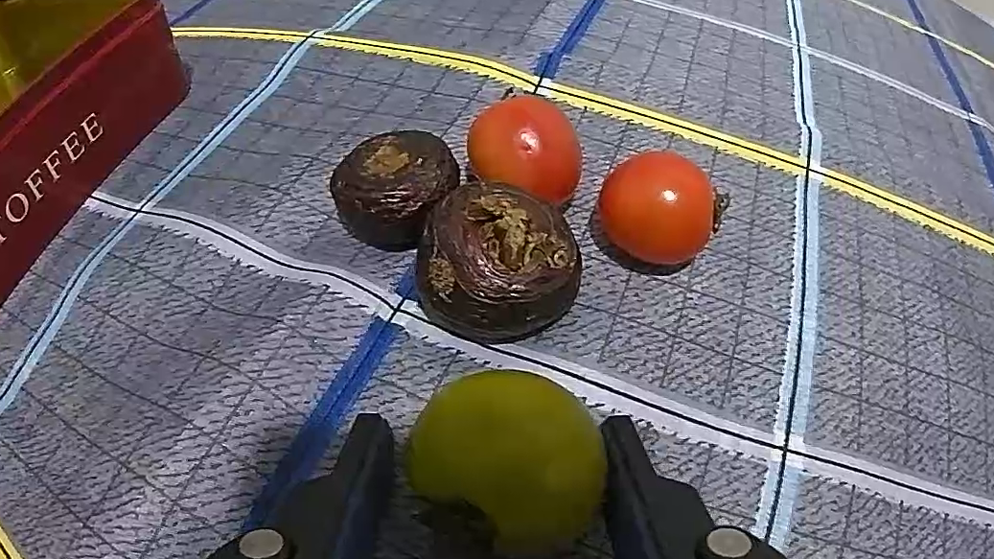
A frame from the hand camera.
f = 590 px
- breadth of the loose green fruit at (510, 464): 0.035 m
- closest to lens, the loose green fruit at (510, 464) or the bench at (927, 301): The loose green fruit
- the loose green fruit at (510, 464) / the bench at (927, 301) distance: 0.150 m
